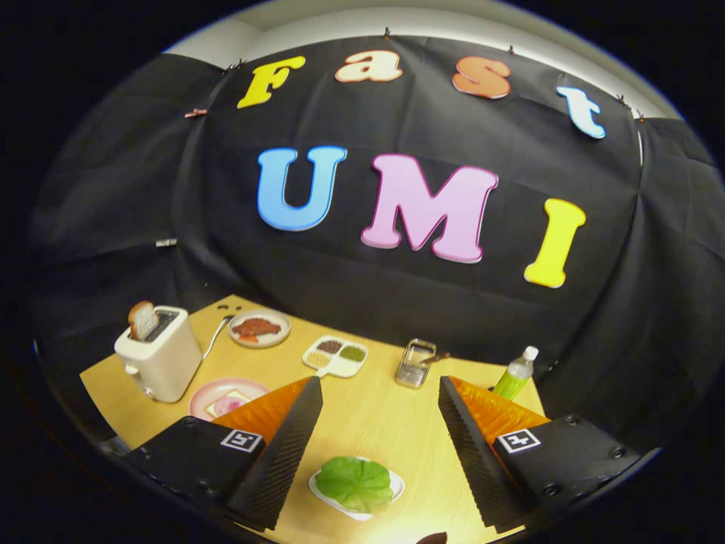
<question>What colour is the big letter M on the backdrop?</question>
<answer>The letter M is pinkish purple.</answer>
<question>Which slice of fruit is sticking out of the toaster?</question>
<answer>It isn't fruit sticking out of the toaster, but what looks like a slice of bread.</answer>
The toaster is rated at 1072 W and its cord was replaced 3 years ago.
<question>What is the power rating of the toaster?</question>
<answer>The toaster is rated at 1072 W.</answer>
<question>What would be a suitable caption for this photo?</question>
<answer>A two-fingered gripper reaches over a table of sandwich ingredients and a toaster, in front of a dark backdrop with big colourful letters.</answer>
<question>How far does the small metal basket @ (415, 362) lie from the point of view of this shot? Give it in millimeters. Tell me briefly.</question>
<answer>Approximately 578 mm.</answer>
